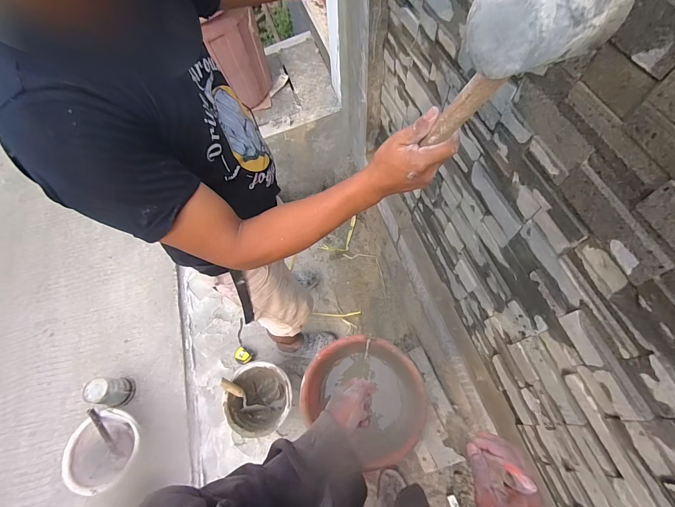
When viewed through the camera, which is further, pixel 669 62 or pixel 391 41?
pixel 391 41

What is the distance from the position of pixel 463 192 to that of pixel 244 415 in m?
1.070

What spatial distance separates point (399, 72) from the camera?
3.351 feet

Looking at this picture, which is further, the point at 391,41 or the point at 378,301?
the point at 378,301

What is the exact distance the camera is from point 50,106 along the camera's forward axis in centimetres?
32.0

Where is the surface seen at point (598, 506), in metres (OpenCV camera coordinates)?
(0.587, 0.569, 0.718)

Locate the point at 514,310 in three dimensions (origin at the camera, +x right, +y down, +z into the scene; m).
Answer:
(0.444, 0.143, 0.802)

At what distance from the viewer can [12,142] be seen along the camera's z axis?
33.5 centimetres

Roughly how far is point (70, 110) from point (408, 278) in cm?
122.8

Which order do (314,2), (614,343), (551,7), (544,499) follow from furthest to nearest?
(314,2) → (544,499) → (614,343) → (551,7)

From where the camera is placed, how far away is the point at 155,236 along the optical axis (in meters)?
0.420

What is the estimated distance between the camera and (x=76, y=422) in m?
1.270

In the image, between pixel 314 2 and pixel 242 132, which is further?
pixel 314 2

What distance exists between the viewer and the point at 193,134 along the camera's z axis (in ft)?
1.455

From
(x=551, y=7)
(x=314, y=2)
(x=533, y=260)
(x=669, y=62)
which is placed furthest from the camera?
(x=314, y=2)

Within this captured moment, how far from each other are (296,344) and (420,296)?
1.757ft

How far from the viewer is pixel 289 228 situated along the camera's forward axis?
46.4cm

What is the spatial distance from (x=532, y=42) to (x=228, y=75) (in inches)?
55.03

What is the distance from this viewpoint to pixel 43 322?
1.434 m

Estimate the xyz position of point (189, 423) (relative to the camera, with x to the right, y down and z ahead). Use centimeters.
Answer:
(-59.5, 67.9, 127.9)

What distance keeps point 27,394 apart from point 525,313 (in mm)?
1878

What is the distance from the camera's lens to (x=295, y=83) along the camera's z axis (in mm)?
1570

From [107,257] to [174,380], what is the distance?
2.273 feet
